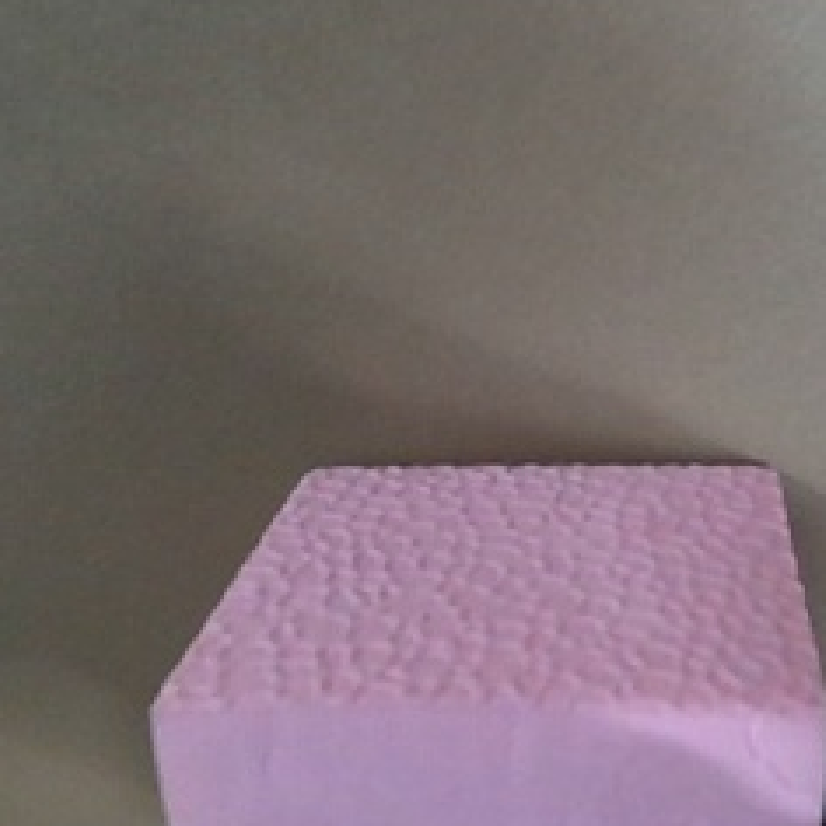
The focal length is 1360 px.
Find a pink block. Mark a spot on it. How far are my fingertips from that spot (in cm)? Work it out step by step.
Where the fingertips would meet: pixel (528, 796), depth ≈ 16.4 cm
Pink block: pixel (488, 726), depth ≈ 11.5 cm
Ahead = object depth - fingertip depth = 11.5 - 16.4 = -4.9 cm
Right of the fingertips ≈ 0.0 cm
Down from the fingertips ≈ -2.4 cm
Distance = sqrt(ahead^2 + right^2 + down^2) = sqrt((-4.9)^2 + 0.0^2 + (-2.4)^2) = 5.5 cm
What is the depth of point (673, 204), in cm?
16.5
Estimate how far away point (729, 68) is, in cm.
16.0
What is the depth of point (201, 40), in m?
0.163
